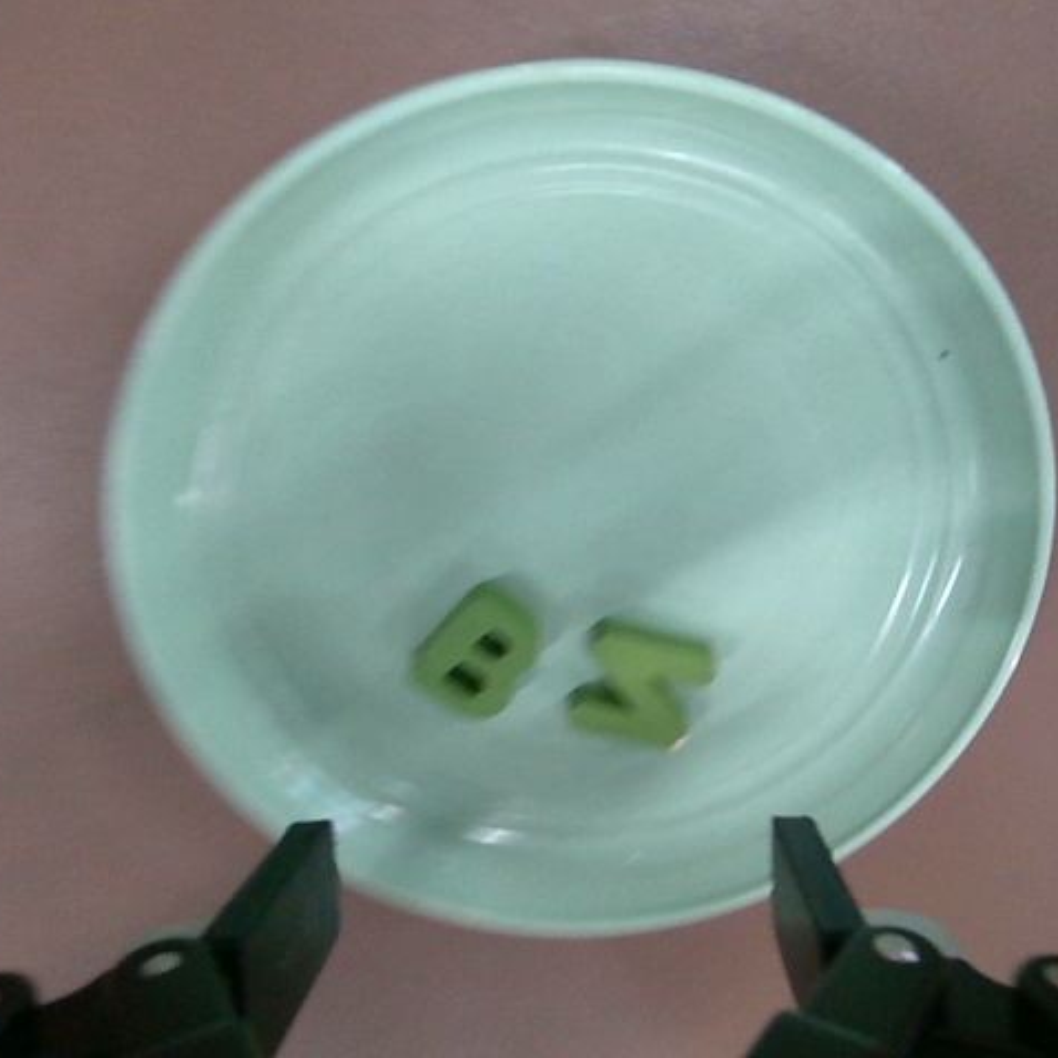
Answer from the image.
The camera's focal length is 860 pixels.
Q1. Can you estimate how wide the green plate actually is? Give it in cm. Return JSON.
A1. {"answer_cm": 19.2}

